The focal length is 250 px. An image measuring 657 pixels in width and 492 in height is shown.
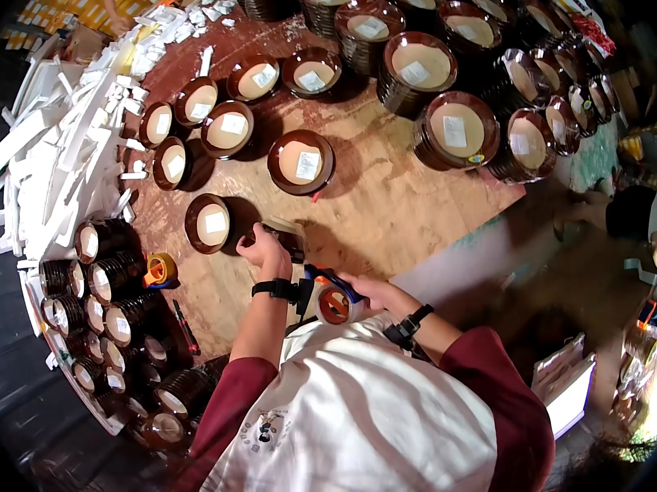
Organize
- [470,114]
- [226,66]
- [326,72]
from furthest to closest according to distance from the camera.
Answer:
[226,66], [326,72], [470,114]

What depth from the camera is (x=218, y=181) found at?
2.342 feet

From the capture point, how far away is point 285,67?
1.821ft

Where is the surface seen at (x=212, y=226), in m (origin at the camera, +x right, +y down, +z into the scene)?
(-0.330, -0.055, 0.665)

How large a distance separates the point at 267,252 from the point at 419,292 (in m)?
1.253

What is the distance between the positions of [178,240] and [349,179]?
23.64 inches

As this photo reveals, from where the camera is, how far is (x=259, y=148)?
69.0cm

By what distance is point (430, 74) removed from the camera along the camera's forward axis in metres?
0.443

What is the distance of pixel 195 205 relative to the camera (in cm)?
63.7

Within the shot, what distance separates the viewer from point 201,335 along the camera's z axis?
2.601ft

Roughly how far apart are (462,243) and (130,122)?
1910mm

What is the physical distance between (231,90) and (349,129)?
0.378 metres

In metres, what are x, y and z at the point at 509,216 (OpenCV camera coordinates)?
(1.308, -0.204, 1.473)

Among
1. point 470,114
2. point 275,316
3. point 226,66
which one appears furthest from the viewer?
point 226,66

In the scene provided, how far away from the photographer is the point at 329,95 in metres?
0.628

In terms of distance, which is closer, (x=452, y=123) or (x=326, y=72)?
(x=452, y=123)

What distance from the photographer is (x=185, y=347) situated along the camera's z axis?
0.796 metres

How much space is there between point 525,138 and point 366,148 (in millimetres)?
448

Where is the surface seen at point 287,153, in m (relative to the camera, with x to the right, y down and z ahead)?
(-0.113, -0.253, 0.649)

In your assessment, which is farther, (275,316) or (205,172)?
(205,172)

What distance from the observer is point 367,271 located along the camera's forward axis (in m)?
0.705

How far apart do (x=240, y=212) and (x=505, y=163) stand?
2.451 ft

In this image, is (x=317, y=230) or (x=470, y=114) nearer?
(x=470, y=114)
